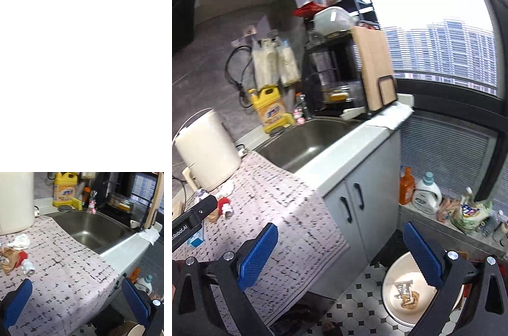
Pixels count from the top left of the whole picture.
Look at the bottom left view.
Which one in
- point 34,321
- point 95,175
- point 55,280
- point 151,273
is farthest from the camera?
point 151,273

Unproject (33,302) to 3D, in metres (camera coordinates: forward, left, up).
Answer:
(0.217, 0.103, -0.107)

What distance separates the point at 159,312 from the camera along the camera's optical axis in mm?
59

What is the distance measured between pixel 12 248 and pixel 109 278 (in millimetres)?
310

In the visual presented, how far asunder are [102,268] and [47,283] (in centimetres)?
15.5

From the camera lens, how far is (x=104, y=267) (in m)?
0.326

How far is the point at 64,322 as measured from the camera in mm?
226

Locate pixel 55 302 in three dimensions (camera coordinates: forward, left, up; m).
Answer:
(0.228, 0.056, -0.105)

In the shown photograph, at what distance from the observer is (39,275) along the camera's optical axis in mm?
274

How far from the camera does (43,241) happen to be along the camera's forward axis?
1.248 ft

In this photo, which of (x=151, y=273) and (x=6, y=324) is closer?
(x=6, y=324)

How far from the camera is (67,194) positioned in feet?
2.042

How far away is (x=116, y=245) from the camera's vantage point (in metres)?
0.423

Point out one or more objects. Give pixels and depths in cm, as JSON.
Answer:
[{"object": "red-and-white wrapper", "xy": [25, 261], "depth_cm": 27.0}, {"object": "steel sink", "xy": [91, 228], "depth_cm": 70.4}, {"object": "patterned cloth", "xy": [69, 270], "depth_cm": 30.3}, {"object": "cream appliance", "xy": [9, 199], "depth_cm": 29.0}]

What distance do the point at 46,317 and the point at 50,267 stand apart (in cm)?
13.6

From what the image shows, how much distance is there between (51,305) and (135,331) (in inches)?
18.06

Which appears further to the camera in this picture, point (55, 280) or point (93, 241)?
point (93, 241)

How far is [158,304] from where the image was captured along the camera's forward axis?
2.67 inches
